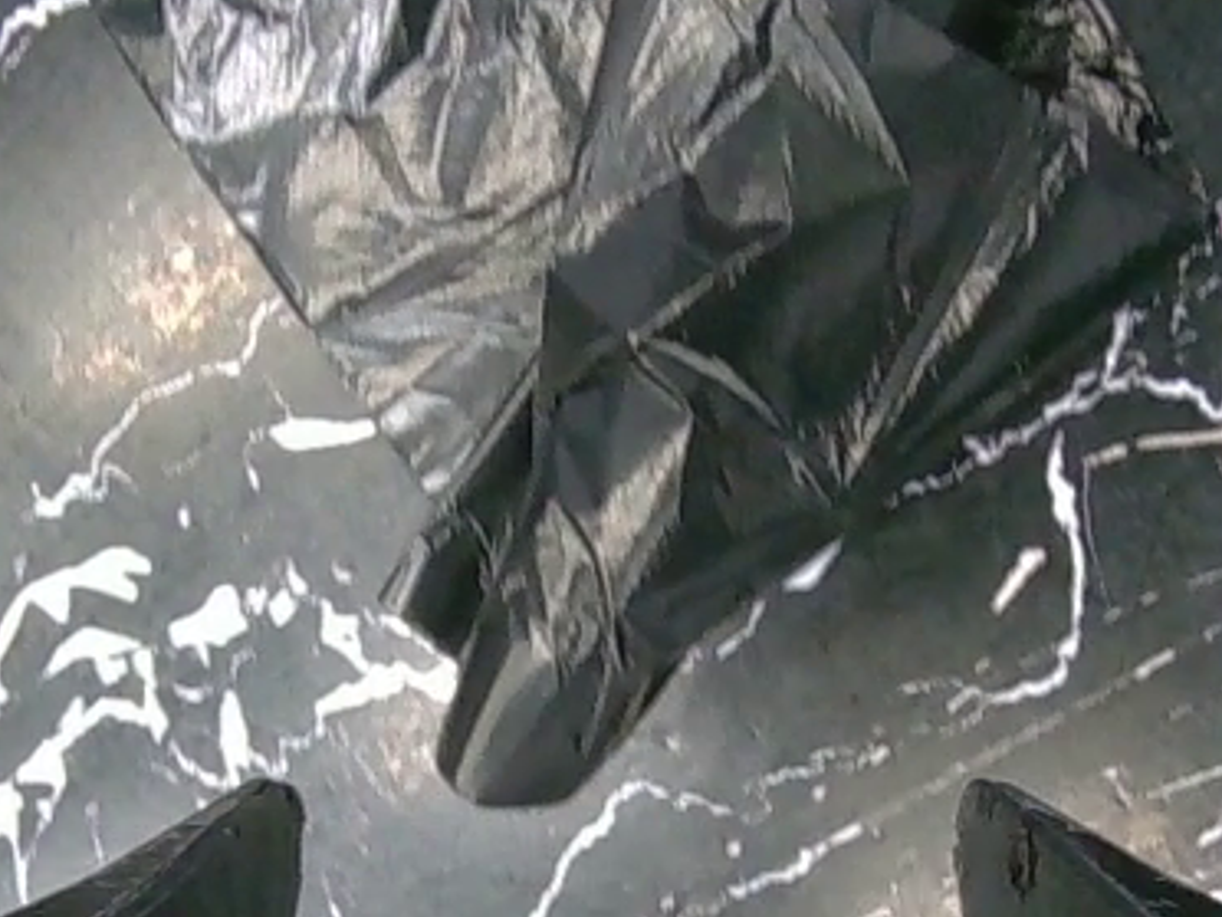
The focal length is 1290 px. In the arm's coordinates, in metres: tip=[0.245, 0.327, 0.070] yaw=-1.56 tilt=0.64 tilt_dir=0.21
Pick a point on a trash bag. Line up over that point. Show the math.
Trash bag: at (688, 195)
Where the gripper would land: (690, 689)
Error right in the image ≈ 0.003 m
Error up in the image ≈ 0.072 m
Image right, in the arm's axes = (cos(yaw), sin(yaw)) = (cos(-1.56), sin(-1.56)) = (0.011, -1.000)
Image up, in the arm's axes = (-sin(yaw), cos(yaw)) = (1.000, 0.011)
Move = error right · image right + error up · image up = 0.003 · (0.011, -1.000) + 0.072 · (1.000, 0.011) = (0.072, -0.002) m
Goal = tip + move = (0.245, 0.327) + (0.072, -0.002) = (0.317, 0.325) m
Distance to move = √(0.072² + (-0.002)²) = 0.072 m
Lined up before moving (within 0.02 m)? 0.072 ≥ 0.02, so no
